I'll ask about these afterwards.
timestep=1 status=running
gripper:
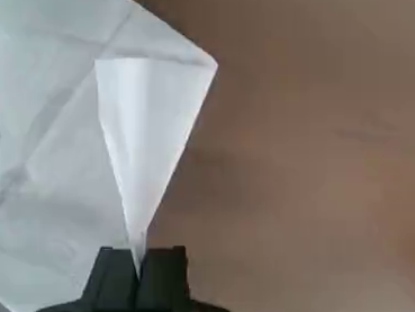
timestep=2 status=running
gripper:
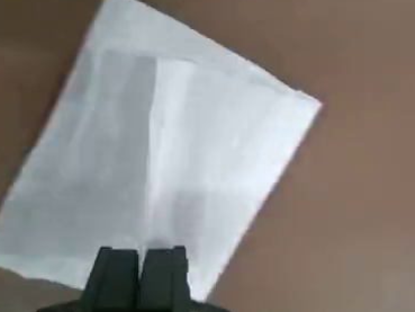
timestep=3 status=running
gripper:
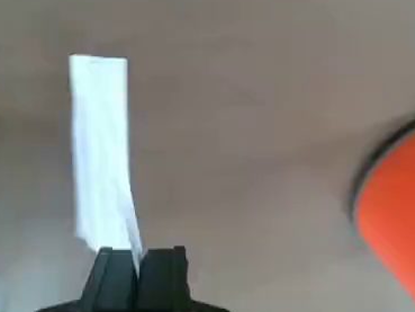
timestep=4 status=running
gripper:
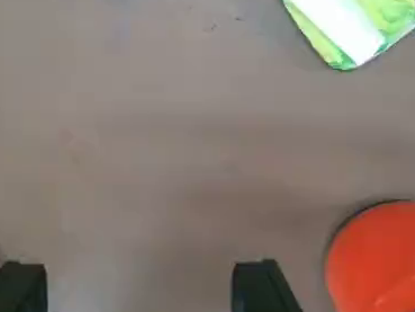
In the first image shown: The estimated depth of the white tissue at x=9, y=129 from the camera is 173 millimeters.
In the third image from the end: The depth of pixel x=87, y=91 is 155 millimeters.
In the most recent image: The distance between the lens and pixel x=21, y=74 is 569 millimeters.
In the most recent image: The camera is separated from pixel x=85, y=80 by 564 millimeters.
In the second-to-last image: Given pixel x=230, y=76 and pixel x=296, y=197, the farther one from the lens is pixel x=296, y=197.
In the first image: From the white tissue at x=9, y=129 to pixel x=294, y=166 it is 126 millimeters.
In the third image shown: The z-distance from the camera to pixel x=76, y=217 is 414 millimeters.
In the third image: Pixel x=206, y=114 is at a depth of 387 millimeters.
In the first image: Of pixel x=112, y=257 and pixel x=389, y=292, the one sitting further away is pixel x=389, y=292.
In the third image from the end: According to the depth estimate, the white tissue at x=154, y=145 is 178 millimeters from the camera.
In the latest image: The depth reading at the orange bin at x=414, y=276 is 415 millimeters.
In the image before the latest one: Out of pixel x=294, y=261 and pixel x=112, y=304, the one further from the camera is pixel x=294, y=261.
